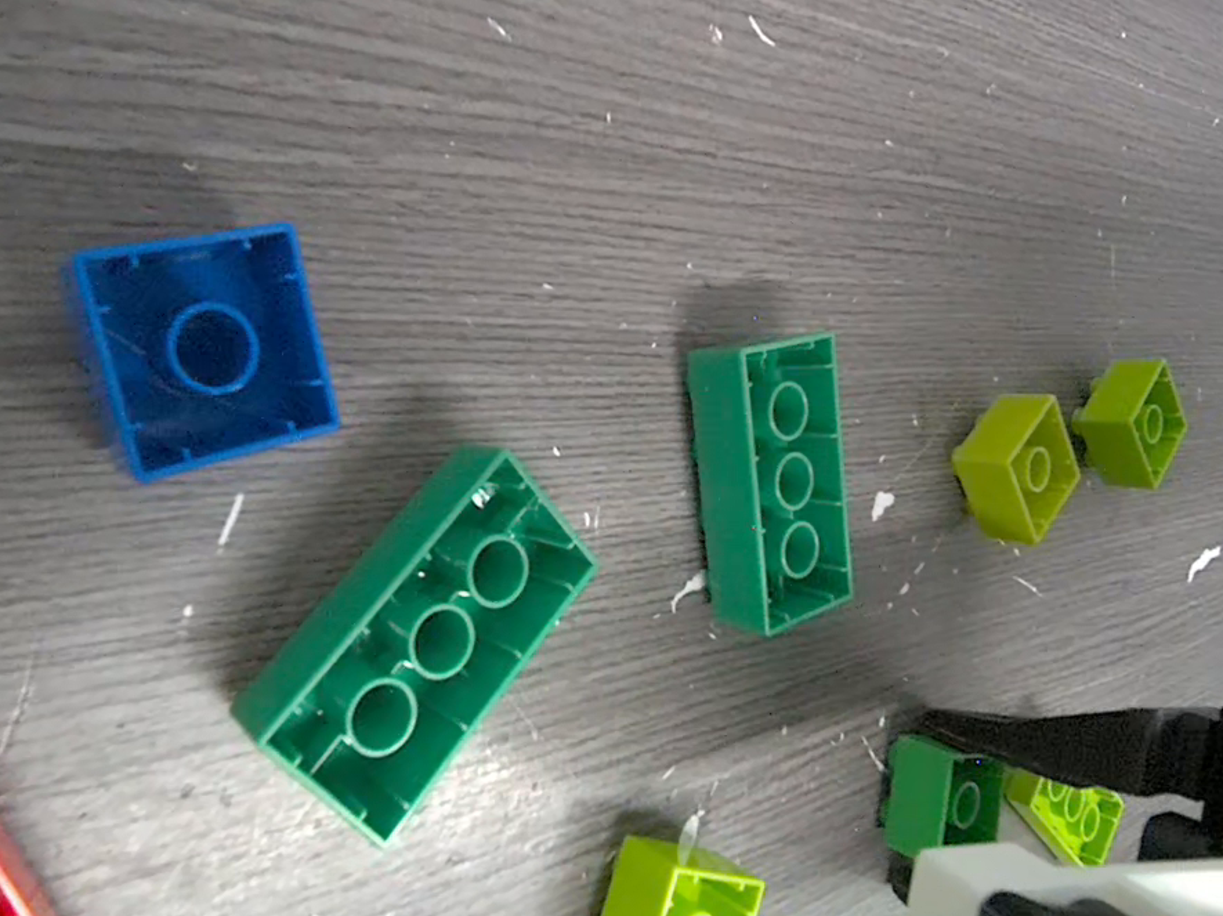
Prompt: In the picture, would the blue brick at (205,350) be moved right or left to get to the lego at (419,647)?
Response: right

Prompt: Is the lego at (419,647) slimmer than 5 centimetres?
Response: yes

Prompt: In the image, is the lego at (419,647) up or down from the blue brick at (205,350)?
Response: down

